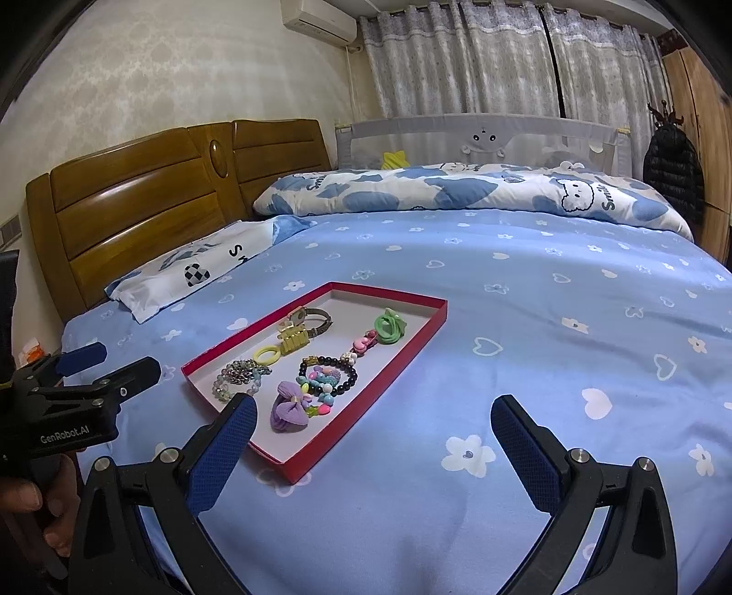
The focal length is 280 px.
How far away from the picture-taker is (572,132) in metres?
0.999

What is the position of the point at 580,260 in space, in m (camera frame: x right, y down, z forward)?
(0.445, -0.114, 0.469)

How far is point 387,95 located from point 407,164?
96.5 centimetres

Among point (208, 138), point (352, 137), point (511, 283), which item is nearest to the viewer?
point (511, 283)

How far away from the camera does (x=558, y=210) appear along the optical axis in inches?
31.55

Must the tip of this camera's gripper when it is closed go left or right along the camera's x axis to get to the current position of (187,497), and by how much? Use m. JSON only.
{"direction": "left", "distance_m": 0.051}

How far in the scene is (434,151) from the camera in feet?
4.709

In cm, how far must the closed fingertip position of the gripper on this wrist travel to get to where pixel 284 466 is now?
9.5

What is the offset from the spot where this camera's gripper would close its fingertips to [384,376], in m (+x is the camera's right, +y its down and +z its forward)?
(0.011, 0.021, 0.123)

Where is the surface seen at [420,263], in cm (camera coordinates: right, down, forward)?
(9.6, -9.8, 53.8)

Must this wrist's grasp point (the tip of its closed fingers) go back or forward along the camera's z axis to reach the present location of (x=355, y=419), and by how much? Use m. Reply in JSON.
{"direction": "forward", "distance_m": 0.097}

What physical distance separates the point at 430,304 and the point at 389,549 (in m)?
0.298

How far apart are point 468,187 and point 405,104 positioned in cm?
156.3

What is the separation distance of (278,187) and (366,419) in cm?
123.9

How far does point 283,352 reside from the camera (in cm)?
33.6

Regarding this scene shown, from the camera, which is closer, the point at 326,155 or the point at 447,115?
the point at 447,115

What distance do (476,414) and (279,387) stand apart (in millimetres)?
177

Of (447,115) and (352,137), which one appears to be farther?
(352,137)

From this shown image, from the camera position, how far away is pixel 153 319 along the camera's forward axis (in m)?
0.484

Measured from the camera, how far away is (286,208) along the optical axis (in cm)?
113.2

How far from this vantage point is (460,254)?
0.556 metres

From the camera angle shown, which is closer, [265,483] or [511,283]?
[265,483]

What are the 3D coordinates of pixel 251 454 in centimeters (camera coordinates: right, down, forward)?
(-10.0, 11.8, 20.0)

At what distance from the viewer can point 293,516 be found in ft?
0.501

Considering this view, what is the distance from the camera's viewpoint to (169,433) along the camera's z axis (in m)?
0.219

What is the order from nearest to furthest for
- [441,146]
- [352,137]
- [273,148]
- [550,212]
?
1. [550,212]
2. [273,148]
3. [441,146]
4. [352,137]

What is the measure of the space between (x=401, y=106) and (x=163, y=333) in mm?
2335
